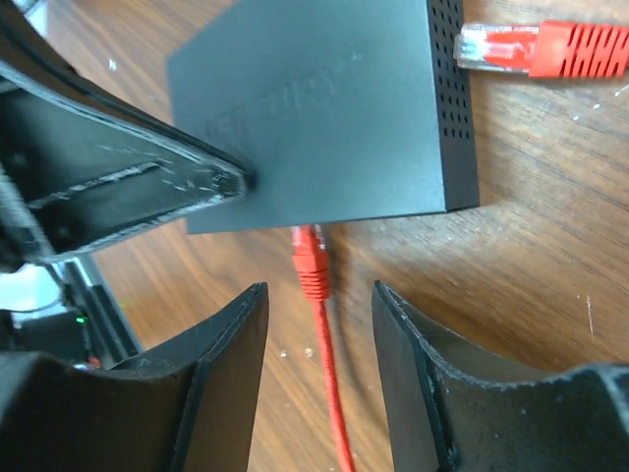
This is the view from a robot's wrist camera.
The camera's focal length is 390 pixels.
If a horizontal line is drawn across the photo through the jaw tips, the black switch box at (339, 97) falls above it.
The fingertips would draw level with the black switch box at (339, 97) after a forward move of 4.1 cm.
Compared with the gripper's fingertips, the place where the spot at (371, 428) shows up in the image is lower.
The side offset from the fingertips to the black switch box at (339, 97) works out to 0.7 cm right.
